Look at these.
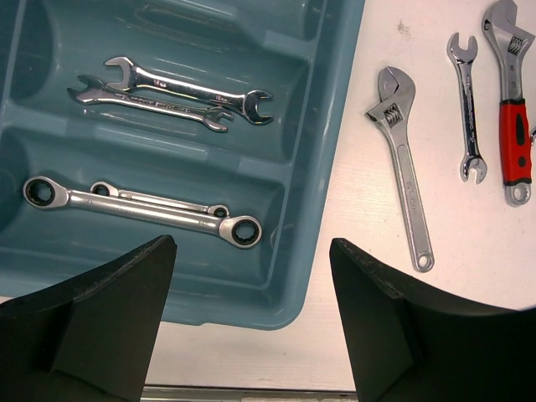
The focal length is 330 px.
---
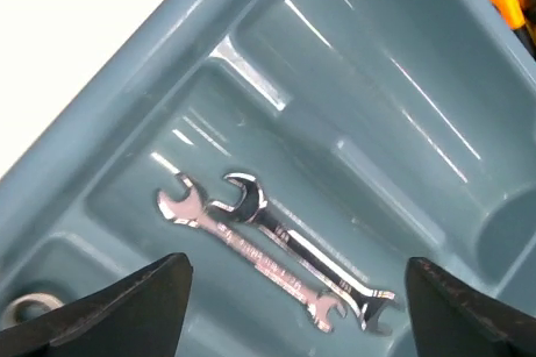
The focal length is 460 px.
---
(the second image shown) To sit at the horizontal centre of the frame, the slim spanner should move right.
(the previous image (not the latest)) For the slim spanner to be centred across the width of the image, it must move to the left.
